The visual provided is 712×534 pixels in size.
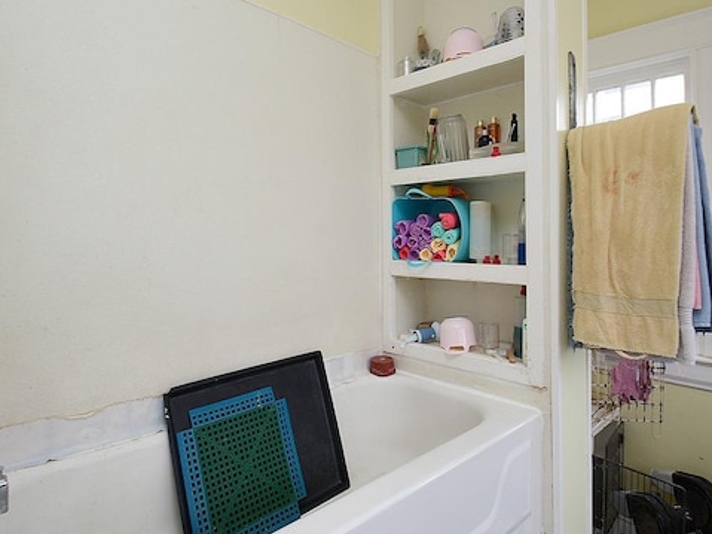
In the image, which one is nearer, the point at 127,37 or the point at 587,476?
the point at 127,37

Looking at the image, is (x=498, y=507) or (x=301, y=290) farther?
(x=301, y=290)

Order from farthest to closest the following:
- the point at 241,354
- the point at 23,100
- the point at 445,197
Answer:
the point at 445,197, the point at 241,354, the point at 23,100

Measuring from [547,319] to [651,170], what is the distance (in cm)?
47

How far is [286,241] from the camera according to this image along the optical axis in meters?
1.32

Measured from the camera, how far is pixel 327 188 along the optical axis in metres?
1.43

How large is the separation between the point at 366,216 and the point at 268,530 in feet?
3.33

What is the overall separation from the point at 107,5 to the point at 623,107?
8.22 ft

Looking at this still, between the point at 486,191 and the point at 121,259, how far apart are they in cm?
123

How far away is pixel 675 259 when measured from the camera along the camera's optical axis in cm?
105

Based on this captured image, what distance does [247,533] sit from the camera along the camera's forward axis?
3.66 ft

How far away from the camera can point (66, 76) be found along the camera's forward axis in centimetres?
89

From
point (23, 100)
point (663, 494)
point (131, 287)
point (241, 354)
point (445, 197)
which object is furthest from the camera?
point (663, 494)

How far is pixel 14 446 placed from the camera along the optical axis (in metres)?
0.88

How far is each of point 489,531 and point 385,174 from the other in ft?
3.72

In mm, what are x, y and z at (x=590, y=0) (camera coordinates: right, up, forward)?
(1320, 1504, 2283)

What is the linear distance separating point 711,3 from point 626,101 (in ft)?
1.71

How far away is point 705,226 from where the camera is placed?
43.1 inches

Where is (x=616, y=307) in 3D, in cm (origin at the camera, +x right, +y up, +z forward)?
(69, -10, 115)

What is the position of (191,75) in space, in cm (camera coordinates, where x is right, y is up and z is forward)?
(-44, 52, 107)

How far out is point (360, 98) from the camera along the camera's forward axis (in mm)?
1522

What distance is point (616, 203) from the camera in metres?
1.14
